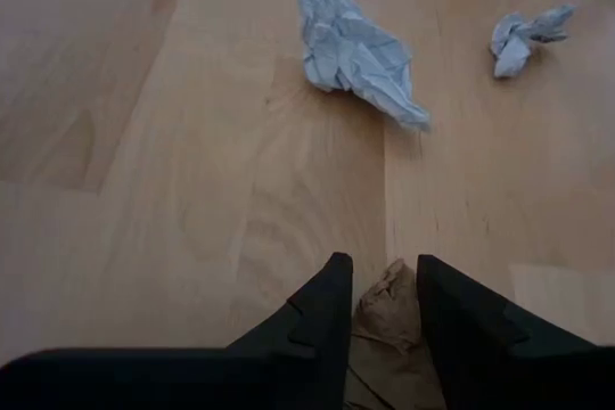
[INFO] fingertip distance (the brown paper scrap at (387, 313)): 1.2 cm
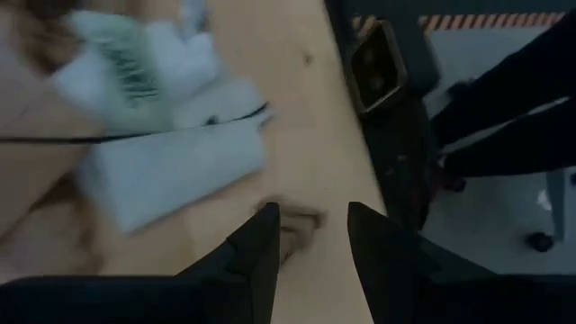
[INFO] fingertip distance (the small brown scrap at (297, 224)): 6.0 cm
